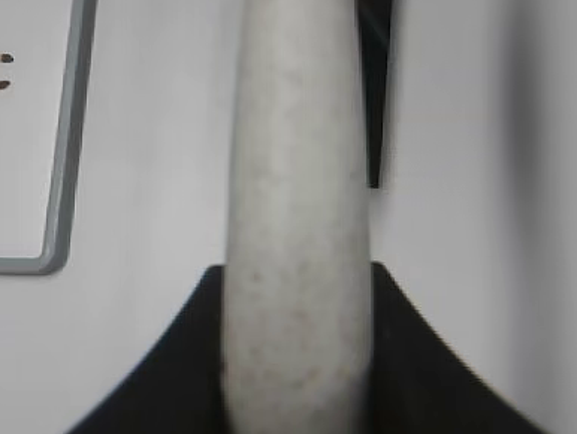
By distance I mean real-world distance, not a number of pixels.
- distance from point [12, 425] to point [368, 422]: 0.345 m
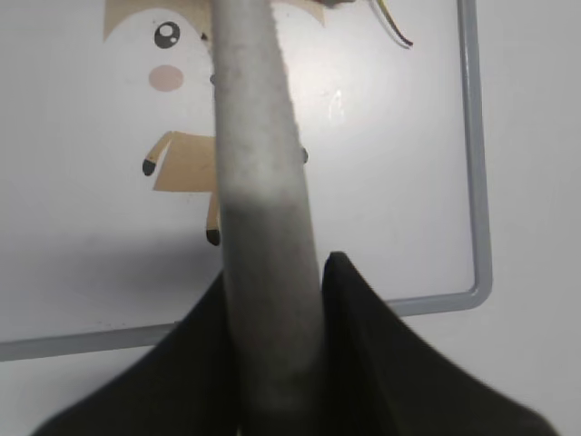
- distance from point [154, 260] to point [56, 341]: 0.053 m
